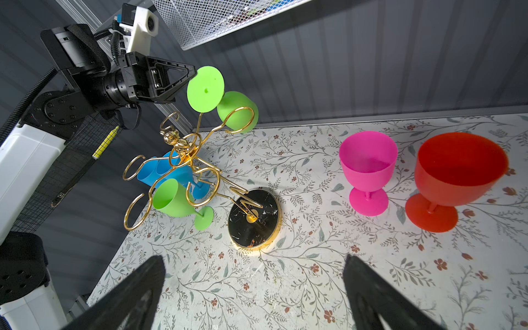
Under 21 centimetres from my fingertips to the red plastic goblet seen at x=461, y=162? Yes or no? no
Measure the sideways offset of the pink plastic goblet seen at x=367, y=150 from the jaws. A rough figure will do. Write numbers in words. right twenty-two centimetres
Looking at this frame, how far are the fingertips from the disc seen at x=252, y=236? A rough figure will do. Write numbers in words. forty centimetres
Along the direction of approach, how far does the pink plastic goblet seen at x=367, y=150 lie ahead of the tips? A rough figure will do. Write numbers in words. twenty-five centimetres
